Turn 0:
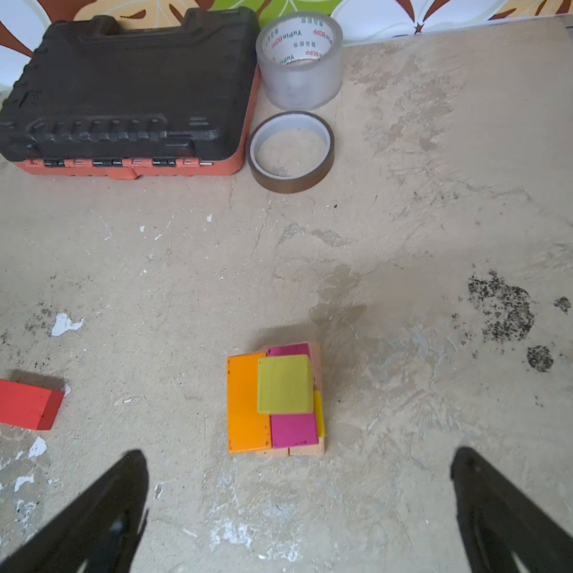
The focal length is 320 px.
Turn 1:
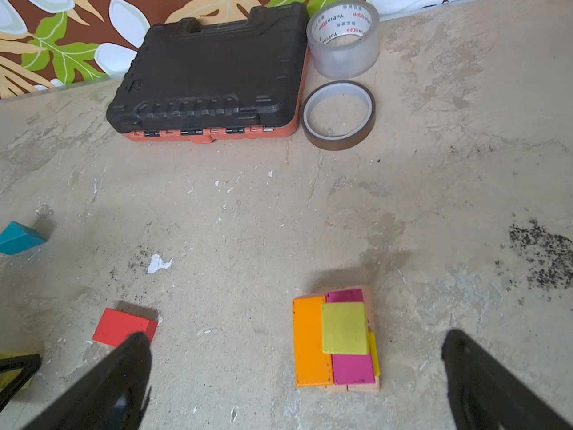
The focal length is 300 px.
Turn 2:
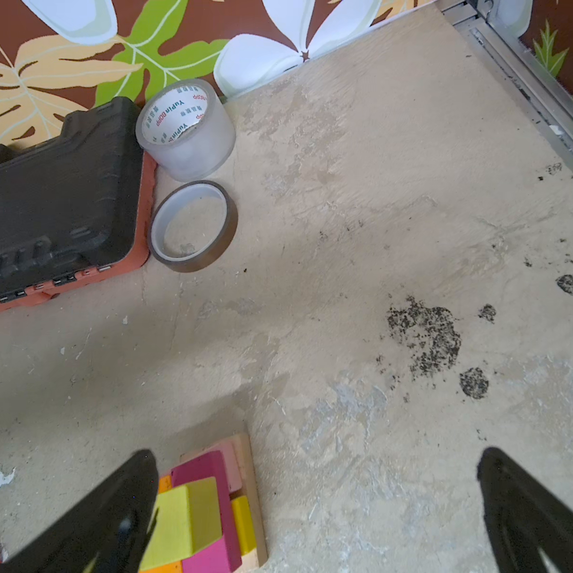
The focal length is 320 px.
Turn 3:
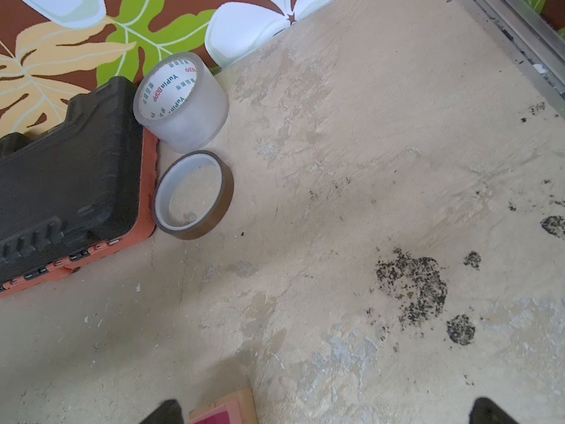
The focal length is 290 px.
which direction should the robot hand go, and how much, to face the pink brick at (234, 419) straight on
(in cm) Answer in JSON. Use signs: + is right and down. {"right_cm": -6, "down_cm": 10}
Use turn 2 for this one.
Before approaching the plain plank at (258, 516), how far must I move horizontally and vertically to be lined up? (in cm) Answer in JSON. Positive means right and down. {"right_cm": -4, "down_cm": 14}
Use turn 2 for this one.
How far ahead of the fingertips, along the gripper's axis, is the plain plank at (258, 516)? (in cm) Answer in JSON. {"estimate_cm": 7}
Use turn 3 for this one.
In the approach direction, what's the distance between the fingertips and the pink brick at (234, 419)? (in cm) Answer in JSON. {"estimate_cm": 7}
